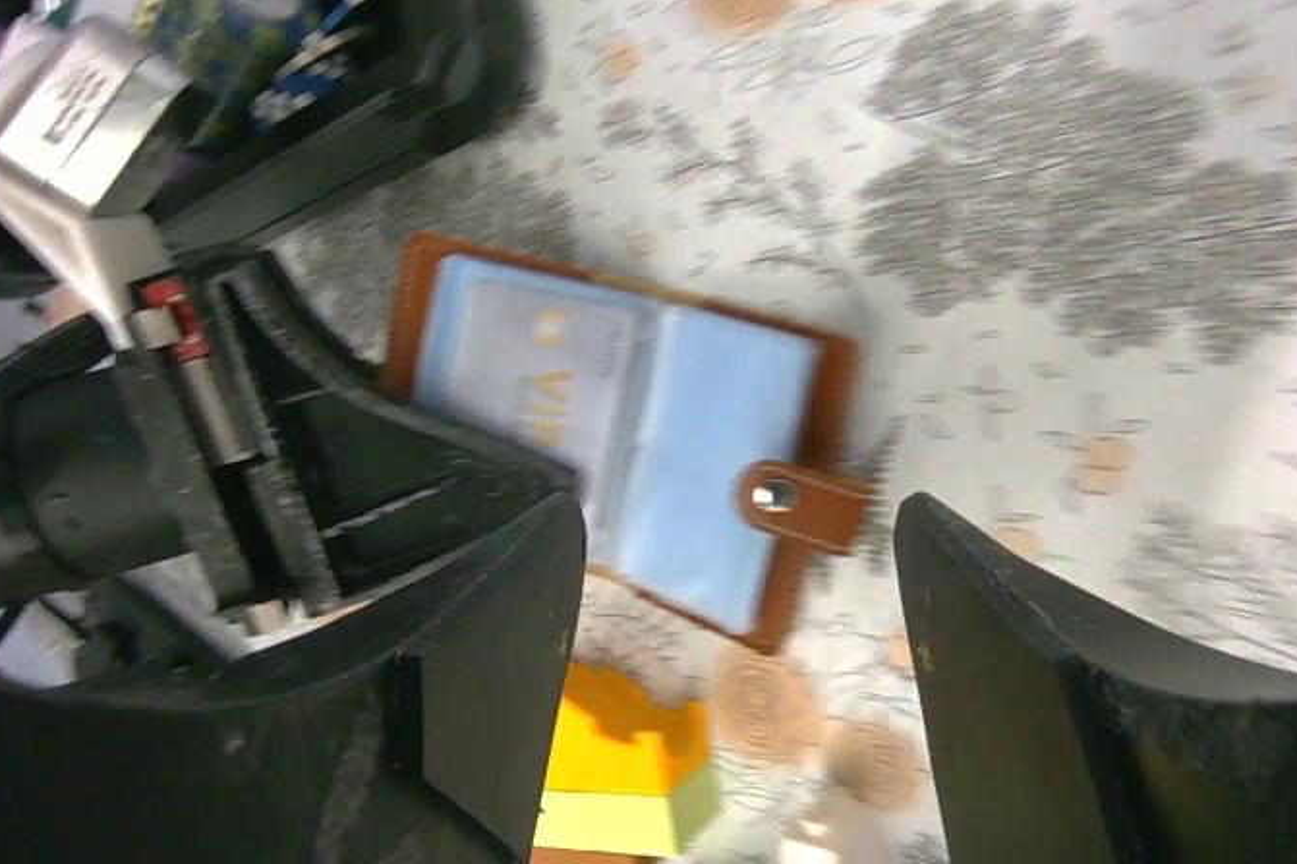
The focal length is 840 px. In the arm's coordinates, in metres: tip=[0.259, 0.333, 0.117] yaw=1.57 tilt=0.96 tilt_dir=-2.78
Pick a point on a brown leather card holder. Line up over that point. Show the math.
Brown leather card holder: pixel (799, 501)
Where the gripper would land: (916, 468)
Error right in the image ~ -0.027 m
Error up in the image ~ -0.008 m
Image right, in the arm's axes = (cos(yaw), sin(yaw)) = (cos(1.57), sin(1.57)) = (0.001, 1.000)
Image up, in the arm's axes = (-sin(yaw), cos(yaw)) = (-1.000, 0.001)
Move = error right * image right + error up * image up = -0.027 * (0.001, 1.000) + (-0.008) * (-1.000, 0.001) = (0.008, -0.027) m
New position = tip + move = (0.259, 0.333) + (0.008, -0.027) = (0.267, 0.306) m
Length of the move = sqrt(0.008**2 + (-0.027)**2) = 0.028 m
Lined up already (within 0.02 m)? 0.028 >= 0.02, so no
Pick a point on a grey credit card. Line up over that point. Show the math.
Grey credit card: pixel (544, 350)
Where the gripper would land: (916, 468)
Error right in the image ~ -0.111 m
Error up in the image ~ 0.038 m
Image right, in the arm's axes = (cos(yaw), sin(yaw)) = (cos(1.57), sin(1.57)) = (0.001, 1.000)
Image up, in the arm's axes = (-sin(yaw), cos(yaw)) = (-1.000, 0.001)
Move = error right * image right + error up * image up = -0.111 * (0.001, 1.000) + 0.038 * (-1.000, 0.001) = (-0.038, -0.111) m
New position = tip + move = (0.259, 0.333) + (-0.038, -0.111) = (0.221, 0.222) m
Length of the move = sqrt((-0.038)**2 + (-0.111)**2) = 0.117 m
Lined up already (within 0.02 m)? 0.117 >= 0.02, so no
